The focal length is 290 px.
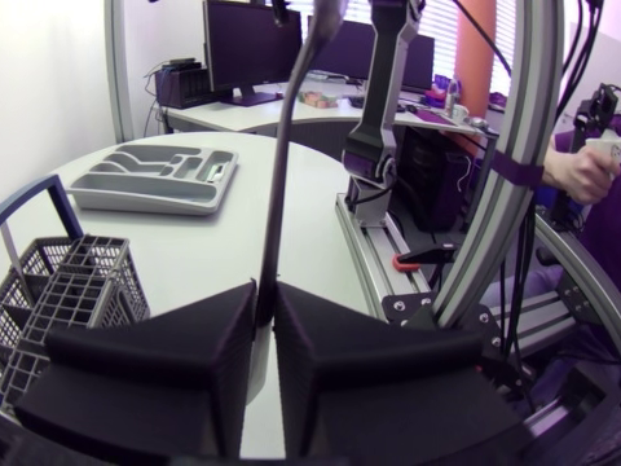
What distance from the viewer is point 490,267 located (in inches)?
8.33

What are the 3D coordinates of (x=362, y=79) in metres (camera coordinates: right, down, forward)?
(0.373, -0.981, 1.708)

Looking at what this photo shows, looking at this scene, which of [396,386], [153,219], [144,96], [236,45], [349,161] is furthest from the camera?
[144,96]

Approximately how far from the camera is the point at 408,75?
168.5 centimetres

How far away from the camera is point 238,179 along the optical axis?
0.67 m

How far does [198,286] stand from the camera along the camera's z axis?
1.285ft

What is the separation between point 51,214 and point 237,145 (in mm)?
581

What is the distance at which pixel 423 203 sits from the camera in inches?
74.23

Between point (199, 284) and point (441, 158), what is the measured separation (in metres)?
1.65

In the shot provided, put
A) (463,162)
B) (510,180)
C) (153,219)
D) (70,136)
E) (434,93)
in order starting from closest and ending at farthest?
(510,180)
(153,219)
(70,136)
(463,162)
(434,93)

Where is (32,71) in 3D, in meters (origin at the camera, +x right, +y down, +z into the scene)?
(-0.851, -0.502, 0.495)

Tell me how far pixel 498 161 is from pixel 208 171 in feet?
2.07

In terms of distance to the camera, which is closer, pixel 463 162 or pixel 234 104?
pixel 234 104

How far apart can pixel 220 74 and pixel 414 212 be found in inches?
63.15

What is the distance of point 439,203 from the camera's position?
5.682ft

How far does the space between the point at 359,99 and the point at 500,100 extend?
194.8 cm

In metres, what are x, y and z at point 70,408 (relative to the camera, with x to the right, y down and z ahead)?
(-0.034, 0.028, 0.027)

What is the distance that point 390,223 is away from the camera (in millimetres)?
506

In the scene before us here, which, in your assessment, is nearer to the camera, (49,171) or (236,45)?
(49,171)

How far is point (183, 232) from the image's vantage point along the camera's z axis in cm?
48.6

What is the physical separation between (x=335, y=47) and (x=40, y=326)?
1862 mm

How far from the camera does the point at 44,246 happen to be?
25.0 cm

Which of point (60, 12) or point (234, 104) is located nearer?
point (60, 12)
